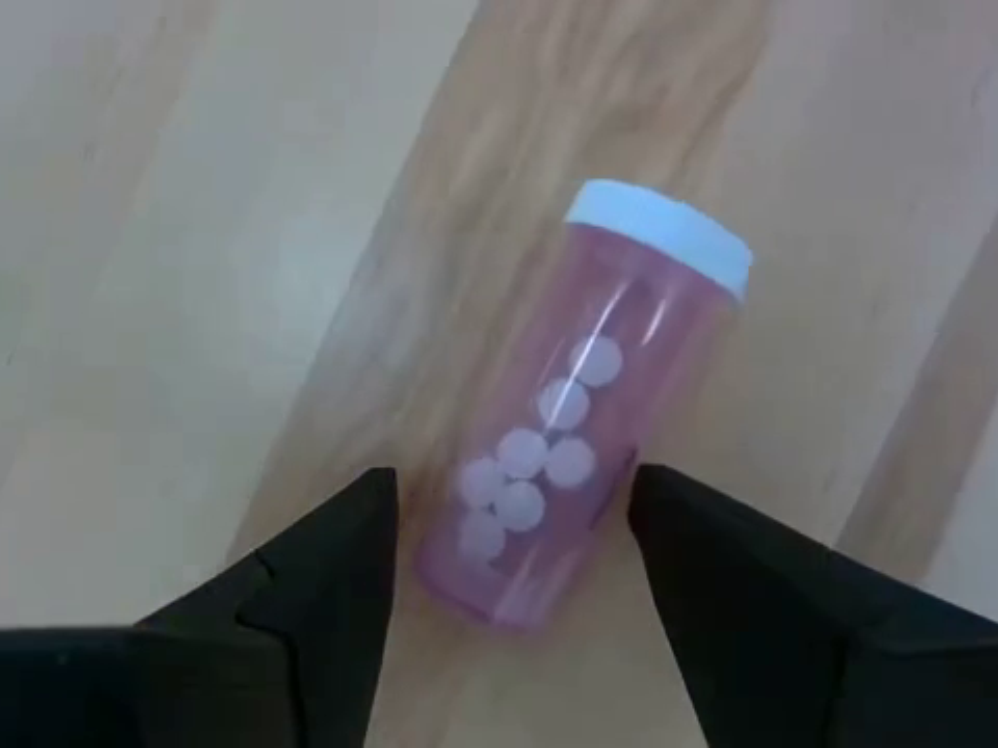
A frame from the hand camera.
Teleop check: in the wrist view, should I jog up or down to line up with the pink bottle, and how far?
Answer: Up by 3.8 cm.
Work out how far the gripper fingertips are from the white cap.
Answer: 4.9 cm.
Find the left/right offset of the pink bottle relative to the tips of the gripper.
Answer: Right by 1.5 cm.
